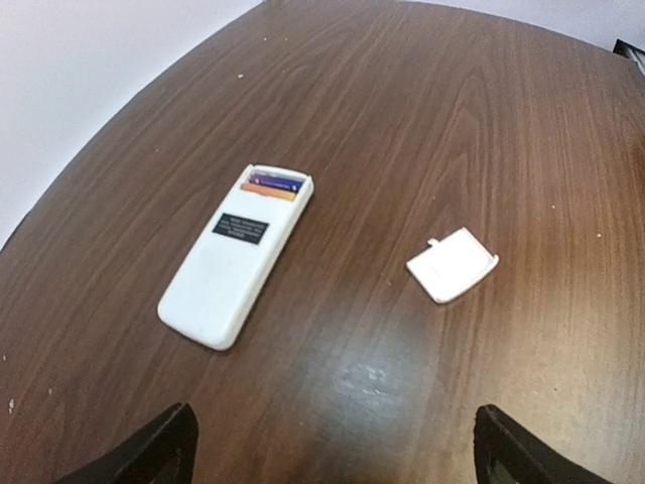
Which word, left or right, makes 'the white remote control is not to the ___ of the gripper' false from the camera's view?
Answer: Left.
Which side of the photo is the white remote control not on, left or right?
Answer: Right.
